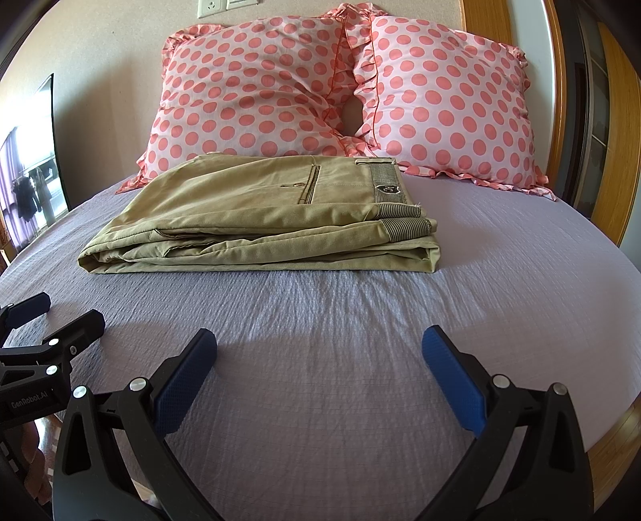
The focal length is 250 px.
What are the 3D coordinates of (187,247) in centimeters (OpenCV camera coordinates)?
(-9.1, -0.9, 15.3)

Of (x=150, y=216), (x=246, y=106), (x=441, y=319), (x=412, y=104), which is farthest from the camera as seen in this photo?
(x=246, y=106)

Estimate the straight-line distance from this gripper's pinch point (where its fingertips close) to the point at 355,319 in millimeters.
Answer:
19

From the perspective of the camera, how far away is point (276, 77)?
390mm

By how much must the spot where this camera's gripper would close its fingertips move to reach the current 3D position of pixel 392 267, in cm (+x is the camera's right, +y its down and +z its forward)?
(4.8, -3.2, 3.3)

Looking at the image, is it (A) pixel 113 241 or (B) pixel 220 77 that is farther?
(B) pixel 220 77

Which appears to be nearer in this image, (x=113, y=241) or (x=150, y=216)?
(x=113, y=241)

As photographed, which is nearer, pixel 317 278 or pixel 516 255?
pixel 317 278

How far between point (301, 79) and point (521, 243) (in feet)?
1.561

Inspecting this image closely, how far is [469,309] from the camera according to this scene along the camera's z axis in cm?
13.1

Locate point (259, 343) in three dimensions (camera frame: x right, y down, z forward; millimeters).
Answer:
(-31, 42, 118)

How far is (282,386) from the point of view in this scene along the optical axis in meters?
0.098

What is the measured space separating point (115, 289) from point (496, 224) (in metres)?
0.385

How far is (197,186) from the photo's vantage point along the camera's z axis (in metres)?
0.248

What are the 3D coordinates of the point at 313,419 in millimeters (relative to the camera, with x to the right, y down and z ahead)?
(-3, 65, 85)

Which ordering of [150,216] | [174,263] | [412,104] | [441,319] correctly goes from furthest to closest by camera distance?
[412,104]
[150,216]
[174,263]
[441,319]

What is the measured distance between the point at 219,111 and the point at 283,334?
44.4 cm

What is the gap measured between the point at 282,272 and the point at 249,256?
25 mm

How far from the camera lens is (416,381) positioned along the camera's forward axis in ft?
0.318

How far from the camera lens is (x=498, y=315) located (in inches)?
4.90

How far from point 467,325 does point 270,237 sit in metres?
0.133

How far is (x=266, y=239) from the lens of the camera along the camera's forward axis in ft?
0.508

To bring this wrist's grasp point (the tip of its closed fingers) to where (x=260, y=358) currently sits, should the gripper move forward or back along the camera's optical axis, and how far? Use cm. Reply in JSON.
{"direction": "back", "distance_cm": 2.0}

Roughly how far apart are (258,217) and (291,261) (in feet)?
0.120

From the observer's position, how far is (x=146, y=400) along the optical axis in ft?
0.181

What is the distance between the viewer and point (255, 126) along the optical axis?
38.5 centimetres

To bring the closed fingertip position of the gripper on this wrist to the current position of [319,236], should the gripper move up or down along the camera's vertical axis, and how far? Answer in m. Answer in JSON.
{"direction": "up", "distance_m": 0.052}
